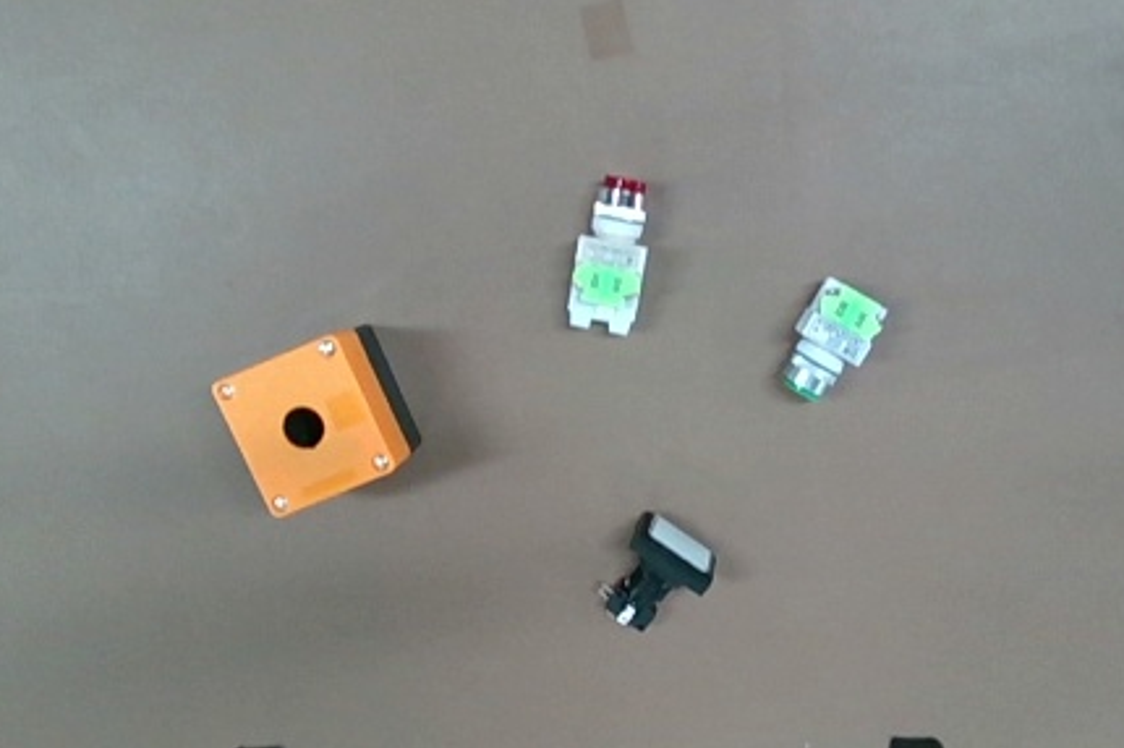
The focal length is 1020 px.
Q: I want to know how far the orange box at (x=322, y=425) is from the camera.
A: 20.8 in
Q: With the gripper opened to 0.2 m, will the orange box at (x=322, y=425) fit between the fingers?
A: yes
